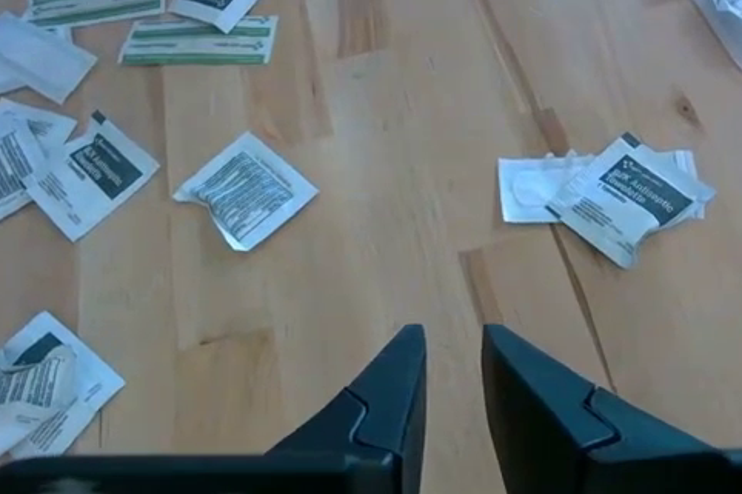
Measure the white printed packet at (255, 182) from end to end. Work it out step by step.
Physical size ≈ 4.5 cm
Opposite edges: (215, 223), (281, 158)
Size in the image = √((281 − 215)² + (223 − 158)²) = 93 px
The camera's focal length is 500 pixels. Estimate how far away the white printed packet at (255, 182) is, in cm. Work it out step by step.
Distance = focal length × physical size ÷ size in the image = 500 × 4.5 ÷ 93 = 24.2 cm
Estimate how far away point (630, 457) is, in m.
0.056
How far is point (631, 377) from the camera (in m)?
0.199
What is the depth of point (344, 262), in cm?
22.8
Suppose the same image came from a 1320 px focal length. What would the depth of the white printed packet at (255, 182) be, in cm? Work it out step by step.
Distance = focal length × physical size ÷ size in the image = 1320 × 4.5 ÷ 93 = 63.9 cm
